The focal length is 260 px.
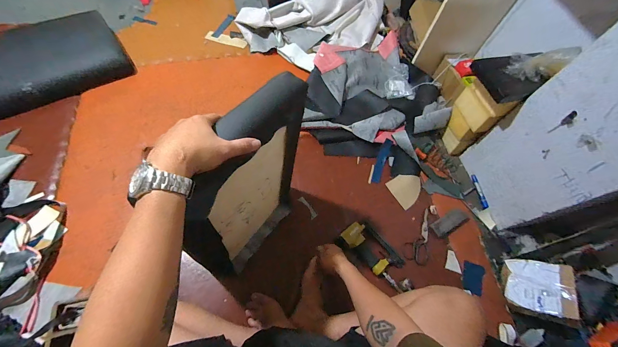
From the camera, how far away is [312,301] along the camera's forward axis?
718 millimetres

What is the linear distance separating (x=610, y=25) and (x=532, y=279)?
2.244ft

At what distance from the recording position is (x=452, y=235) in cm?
90.8

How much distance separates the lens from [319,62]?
115.4 cm

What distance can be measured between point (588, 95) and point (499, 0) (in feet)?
1.842

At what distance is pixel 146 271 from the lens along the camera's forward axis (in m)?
0.271

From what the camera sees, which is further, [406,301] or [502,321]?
[502,321]

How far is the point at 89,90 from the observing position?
1.039m

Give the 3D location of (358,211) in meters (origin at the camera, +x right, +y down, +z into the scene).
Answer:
(0.184, 0.140, 0.970)

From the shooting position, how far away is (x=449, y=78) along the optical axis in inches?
45.01

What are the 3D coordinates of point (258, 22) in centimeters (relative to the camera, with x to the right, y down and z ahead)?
(-23.7, -70.5, 121.7)

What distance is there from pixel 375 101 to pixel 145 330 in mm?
1121

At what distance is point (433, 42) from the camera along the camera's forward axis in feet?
3.662

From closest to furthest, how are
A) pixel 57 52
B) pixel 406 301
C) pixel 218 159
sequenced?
1. pixel 218 159
2. pixel 406 301
3. pixel 57 52

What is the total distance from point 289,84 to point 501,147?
2.659 ft

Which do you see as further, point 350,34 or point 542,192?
point 350,34

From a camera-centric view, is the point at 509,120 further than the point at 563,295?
Yes

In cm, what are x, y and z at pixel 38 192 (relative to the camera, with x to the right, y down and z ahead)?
(-88.7, 6.2, 85.6)

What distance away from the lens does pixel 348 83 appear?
3.763 ft

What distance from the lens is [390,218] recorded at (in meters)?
0.943

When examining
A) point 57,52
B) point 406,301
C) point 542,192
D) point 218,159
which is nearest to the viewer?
point 218,159

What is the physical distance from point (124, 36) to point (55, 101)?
401 millimetres

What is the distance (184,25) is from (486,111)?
4.497 feet
